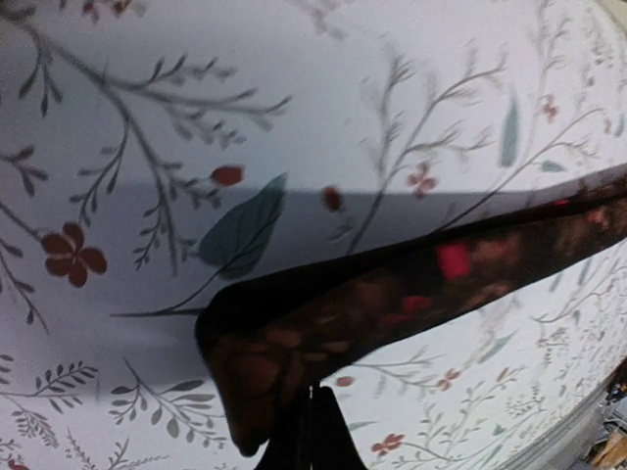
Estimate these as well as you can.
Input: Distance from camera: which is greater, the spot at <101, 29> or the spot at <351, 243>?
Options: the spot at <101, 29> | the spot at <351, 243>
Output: the spot at <351, 243>
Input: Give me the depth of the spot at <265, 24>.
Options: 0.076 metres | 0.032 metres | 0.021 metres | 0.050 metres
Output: 0.076 metres
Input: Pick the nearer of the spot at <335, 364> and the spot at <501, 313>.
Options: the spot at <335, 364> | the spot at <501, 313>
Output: the spot at <335, 364>
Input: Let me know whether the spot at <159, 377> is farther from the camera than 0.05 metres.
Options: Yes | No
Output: Yes
